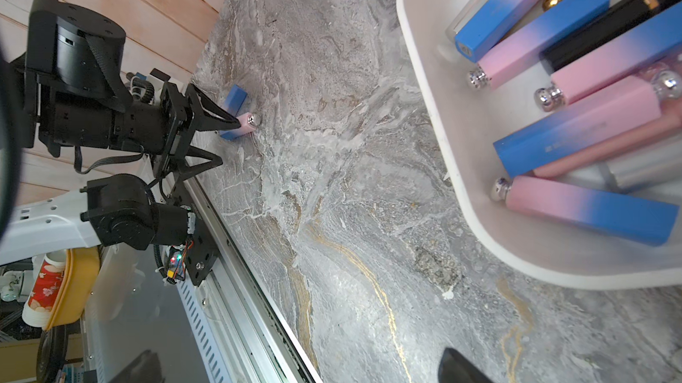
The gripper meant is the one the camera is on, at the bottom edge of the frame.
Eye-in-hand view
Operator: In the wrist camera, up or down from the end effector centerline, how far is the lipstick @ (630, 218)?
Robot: up by 1.2 centimeters
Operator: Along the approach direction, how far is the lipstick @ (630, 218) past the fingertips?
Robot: roughly 7.5 centimeters
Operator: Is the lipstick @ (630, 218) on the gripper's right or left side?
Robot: right
